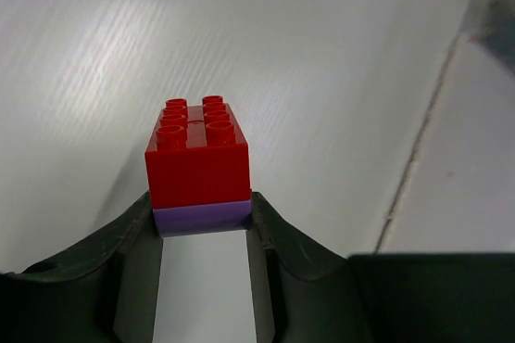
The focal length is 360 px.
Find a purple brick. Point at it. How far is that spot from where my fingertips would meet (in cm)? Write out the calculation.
Where the fingertips would meet: pixel (205, 200), depth ≈ 14.9 cm
Purple brick: pixel (188, 220), depth ≈ 11.8 cm
Ahead = object depth − fingertip depth = 11.8 − 14.9 = -3.1 cm
Right of the fingertips ≈ -0.4 cm
Down from the fingertips ≈ 0.3 cm
Straight-line distance = √(ahead² + right² + down²) = √((-3.1)² + (-0.4)² + 0.3²) = 3.1 cm
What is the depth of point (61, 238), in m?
0.211
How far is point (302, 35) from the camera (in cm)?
26.8
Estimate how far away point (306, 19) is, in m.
0.269
